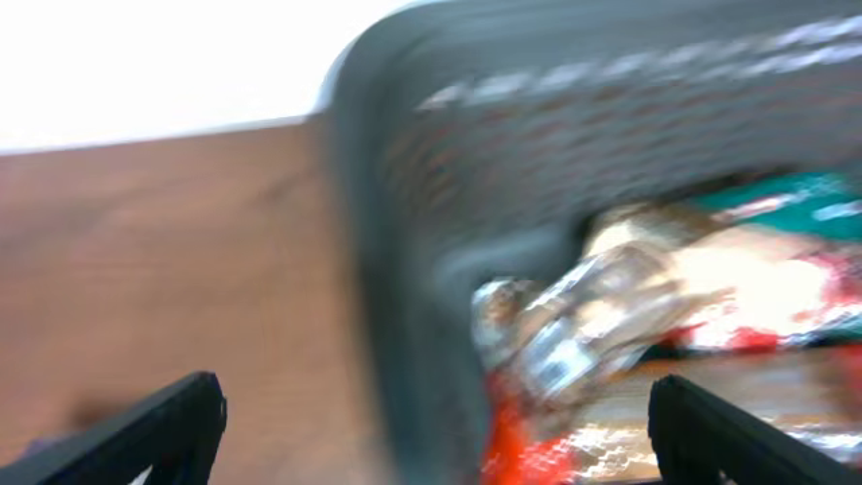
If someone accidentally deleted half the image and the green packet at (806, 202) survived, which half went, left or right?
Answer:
left
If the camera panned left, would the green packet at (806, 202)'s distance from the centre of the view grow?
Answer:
yes
